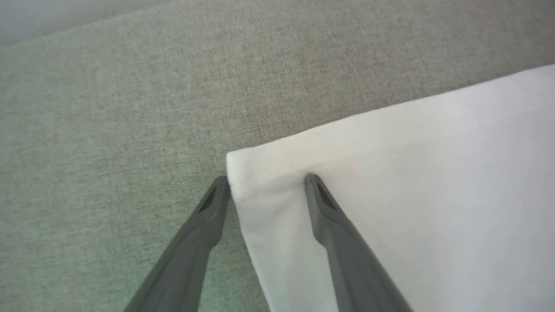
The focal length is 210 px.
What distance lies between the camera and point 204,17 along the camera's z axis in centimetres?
11.1

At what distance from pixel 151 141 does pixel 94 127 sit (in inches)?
1.18

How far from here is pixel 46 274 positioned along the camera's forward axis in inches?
3.84

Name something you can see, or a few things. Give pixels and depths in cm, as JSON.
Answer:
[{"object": "garment", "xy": [412, 195], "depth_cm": 11.0}]

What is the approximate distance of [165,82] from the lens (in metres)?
0.11

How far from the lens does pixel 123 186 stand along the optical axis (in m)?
0.10

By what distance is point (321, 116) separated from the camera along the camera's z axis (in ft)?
0.37

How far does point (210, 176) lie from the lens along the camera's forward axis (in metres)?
0.11

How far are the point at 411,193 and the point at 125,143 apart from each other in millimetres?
149

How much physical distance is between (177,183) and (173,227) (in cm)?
2.2

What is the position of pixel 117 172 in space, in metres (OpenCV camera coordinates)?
(-0.079, 0.003, 0.103)

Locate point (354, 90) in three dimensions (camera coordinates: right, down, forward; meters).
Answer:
(0.042, -0.041, 0.114)

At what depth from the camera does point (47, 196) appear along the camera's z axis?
0.328 ft

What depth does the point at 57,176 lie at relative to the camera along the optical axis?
0.332 ft

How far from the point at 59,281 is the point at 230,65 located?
0.14 meters
